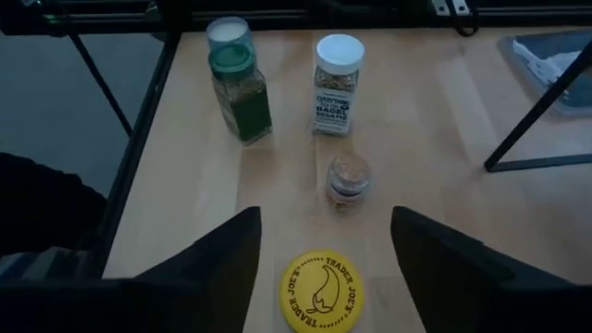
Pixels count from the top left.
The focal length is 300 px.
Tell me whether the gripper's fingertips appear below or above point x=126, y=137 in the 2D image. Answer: Below
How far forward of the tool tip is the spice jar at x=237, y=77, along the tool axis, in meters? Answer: 0.190 m
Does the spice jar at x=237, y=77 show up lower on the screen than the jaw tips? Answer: No
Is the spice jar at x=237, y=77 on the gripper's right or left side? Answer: Left
